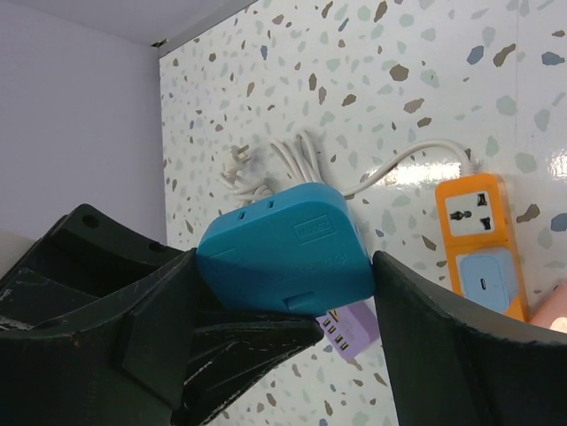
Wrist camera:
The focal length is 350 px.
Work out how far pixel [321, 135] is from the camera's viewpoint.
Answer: 42.0 centimeters
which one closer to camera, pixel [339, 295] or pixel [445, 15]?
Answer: Pixel [339, 295]
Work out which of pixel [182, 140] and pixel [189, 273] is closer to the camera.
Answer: Pixel [189, 273]
